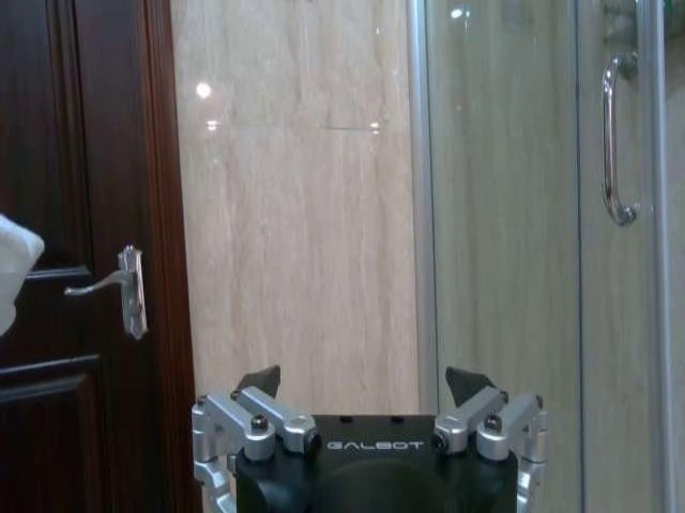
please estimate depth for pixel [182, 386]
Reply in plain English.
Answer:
About 691 millimetres.
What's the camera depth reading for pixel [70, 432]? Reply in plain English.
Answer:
About 748 millimetres from the camera.
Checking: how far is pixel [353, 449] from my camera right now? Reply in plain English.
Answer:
It's about 123 millimetres away.
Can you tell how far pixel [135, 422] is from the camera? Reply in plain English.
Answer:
It's 782 millimetres away.
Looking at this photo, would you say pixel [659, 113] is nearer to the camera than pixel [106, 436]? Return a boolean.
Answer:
True
